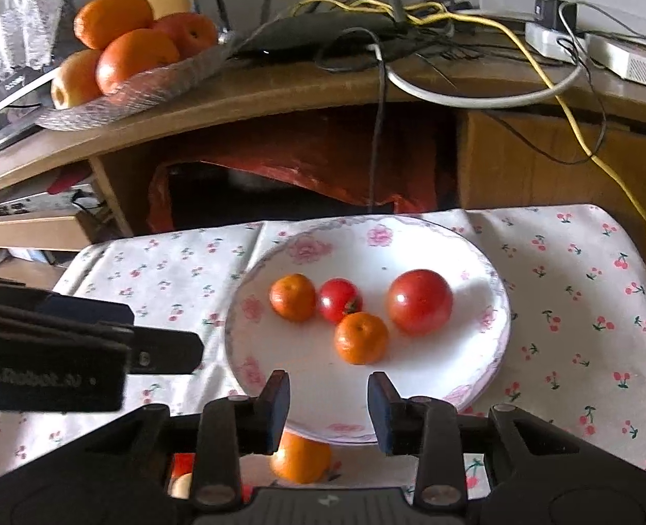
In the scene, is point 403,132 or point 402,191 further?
point 403,132

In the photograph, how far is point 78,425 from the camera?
23.7 cm

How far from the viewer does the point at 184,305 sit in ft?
1.02

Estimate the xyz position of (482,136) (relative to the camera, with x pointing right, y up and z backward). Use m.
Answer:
(0.134, 0.109, -0.294)

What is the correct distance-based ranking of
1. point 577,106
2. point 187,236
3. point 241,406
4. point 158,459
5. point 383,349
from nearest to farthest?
point 158,459
point 241,406
point 383,349
point 577,106
point 187,236

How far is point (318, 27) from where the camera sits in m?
0.39

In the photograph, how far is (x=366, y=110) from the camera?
0.45m

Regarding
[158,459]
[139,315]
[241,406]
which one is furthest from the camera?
[139,315]

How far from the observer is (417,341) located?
0.23m

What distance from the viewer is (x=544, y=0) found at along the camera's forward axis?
0.34 metres

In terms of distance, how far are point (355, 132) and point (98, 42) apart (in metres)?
0.32

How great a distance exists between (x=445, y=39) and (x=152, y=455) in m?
0.42

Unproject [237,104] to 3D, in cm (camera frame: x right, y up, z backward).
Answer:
(-7.2, 13.5, -30.4)

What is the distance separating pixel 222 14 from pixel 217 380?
1.642 feet

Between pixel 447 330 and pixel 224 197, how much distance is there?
33.6 cm

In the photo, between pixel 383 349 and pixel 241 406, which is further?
pixel 383 349

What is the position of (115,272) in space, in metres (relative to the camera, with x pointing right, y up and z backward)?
(-0.218, -0.008, -0.363)

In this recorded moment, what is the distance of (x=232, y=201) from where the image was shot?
18.36 inches

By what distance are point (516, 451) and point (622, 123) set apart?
334 mm

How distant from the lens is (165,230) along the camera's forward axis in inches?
17.67

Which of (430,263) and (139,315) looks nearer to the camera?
(430,263)

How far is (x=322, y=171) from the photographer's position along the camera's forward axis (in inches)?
15.56

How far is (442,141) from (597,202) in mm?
235
